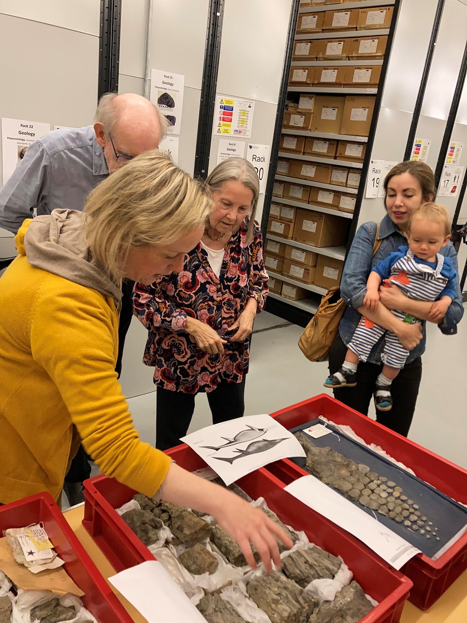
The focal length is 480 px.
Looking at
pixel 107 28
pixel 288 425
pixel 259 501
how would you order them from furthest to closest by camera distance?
pixel 107 28 → pixel 288 425 → pixel 259 501

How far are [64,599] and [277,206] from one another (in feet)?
14.5

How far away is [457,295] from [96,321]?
151 cm

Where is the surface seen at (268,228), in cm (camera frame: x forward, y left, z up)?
(505, -37, 88)

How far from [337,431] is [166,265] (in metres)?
0.94

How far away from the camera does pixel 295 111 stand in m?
4.58

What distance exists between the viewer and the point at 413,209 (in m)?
1.82

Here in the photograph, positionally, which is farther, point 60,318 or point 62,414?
point 62,414

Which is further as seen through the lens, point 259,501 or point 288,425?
point 288,425

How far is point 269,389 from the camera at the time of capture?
352 cm

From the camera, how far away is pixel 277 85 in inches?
131

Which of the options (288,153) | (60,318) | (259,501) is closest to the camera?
(60,318)

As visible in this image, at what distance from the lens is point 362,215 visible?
426 cm

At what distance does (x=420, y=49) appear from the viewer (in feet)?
13.6

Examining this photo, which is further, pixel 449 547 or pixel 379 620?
pixel 449 547

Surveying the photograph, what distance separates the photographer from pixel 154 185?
880 millimetres

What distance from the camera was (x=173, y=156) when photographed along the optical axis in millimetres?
2916

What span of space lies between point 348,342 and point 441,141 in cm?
388

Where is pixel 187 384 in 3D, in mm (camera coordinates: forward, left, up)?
(1916, 184, -292)

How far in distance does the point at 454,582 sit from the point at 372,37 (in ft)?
13.3

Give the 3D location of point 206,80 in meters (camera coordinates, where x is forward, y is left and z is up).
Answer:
(2.89, 0.17, 1.39)

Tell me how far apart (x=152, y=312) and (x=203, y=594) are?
983mm

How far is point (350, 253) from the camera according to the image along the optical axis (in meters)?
1.95
